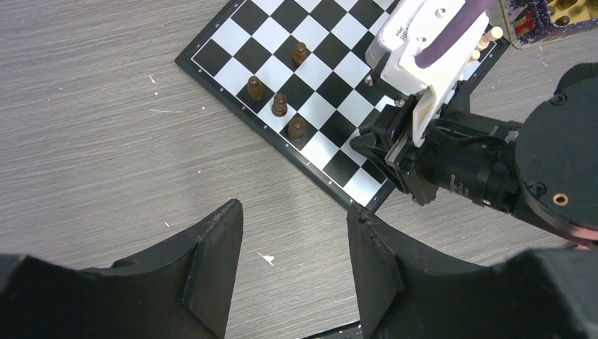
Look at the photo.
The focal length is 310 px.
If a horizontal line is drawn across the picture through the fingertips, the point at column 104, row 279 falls below it.
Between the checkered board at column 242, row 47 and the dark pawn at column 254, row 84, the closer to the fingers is the dark pawn.
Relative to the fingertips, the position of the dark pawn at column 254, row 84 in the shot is higher.
